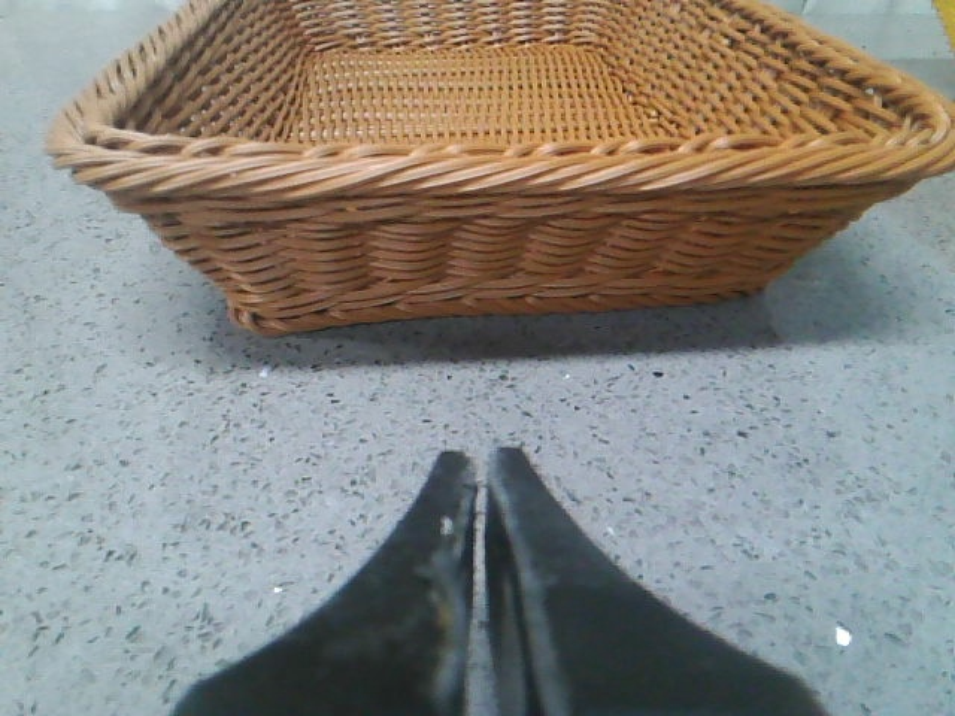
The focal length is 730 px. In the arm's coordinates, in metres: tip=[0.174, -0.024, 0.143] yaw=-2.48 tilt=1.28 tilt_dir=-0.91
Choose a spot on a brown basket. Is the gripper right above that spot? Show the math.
Brown basket: pixel (494, 224)
Spot straight below the gripper: (464, 675)
Error right in the image ~ 0.005 m
Error up in the image ~ 0.095 m
Image right, in the arm's axes = (cos(yaw), sin(yaw)) = (cos(-2.48), sin(-2.48)) = (-0.789, -0.614)
Image up, in the arm's axes = (-sin(yaw), cos(yaw)) = (0.614, -0.789)
Move = error right * image right + error up * image up = 0.005 * (-0.789, -0.614) + 0.095 * (0.614, -0.789) = (0.054, -0.078) m
New position = tip + move = (0.174, -0.024) + (0.054, -0.078) = (0.228, -0.102) m
Length of the move = sqrt(0.054**2 + (-0.078)**2) = 0.095 m
Lined up (within 0.02 m)? 0.095 >= 0.02, so no
